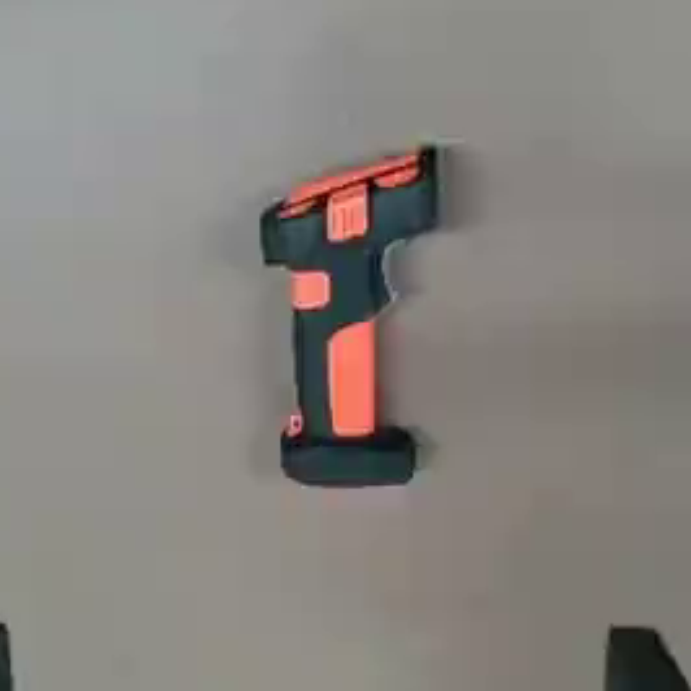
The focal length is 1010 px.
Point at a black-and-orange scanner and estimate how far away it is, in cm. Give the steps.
Pixel: (351, 313)
Edges: (350, 167), (350, 487)
Size in pixels = 487 - 167 = 320 px
Physical size: about 18.1 cm
Depth = focal length * physical size / size in pixels = 1010 * 18.1 / 320 = 57.1 cm
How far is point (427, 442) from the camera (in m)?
0.611
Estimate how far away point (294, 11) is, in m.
0.566
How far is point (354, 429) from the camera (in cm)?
57.3
